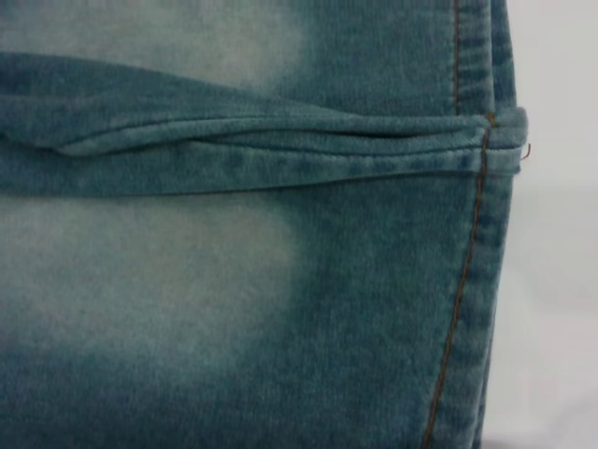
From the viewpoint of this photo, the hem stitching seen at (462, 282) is 221 mm away.
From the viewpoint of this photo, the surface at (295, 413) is 212 mm away.
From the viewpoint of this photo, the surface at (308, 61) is 267 mm away.
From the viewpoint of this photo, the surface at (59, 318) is 233 mm away.
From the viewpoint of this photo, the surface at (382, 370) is 213 mm away.
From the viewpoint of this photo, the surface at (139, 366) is 224 mm away.
